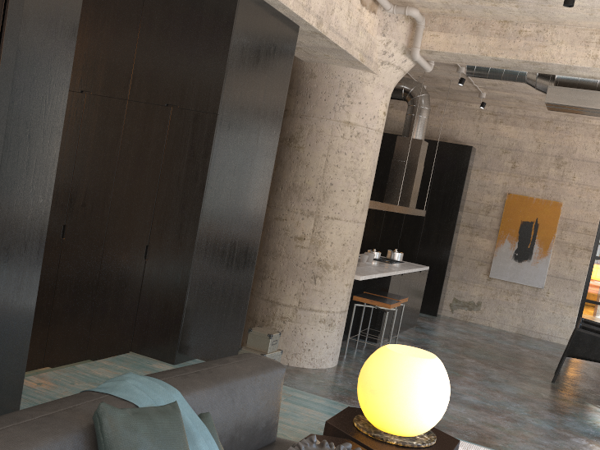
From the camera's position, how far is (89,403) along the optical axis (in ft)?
6.30

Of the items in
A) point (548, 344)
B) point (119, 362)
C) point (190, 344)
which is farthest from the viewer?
point (548, 344)

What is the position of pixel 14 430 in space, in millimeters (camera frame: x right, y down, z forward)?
(-657, 473, 1653)

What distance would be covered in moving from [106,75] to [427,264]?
861 cm

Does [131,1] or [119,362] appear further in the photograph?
[131,1]

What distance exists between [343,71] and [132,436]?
5.82 meters

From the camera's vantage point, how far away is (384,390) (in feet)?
11.3

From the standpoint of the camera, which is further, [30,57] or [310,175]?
[310,175]

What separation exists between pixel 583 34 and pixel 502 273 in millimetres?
6677

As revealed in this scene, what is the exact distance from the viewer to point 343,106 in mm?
7215

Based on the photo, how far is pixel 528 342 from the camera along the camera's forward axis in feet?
38.6

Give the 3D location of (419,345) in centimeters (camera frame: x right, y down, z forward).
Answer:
(161, 162, 977)

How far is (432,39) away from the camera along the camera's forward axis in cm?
710

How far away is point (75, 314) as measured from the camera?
526 centimetres

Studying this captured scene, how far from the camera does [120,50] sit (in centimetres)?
515

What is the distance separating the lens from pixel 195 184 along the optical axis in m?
4.90

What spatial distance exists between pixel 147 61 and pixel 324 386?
11.2 feet

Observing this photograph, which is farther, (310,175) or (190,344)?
(310,175)

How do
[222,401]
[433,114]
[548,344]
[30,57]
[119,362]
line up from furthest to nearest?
[433,114], [548,344], [119,362], [30,57], [222,401]

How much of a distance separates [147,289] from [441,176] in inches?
338

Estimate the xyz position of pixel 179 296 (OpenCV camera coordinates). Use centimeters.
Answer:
(-82, 48, 493)

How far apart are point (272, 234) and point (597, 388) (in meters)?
4.81

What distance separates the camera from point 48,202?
3.46 metres
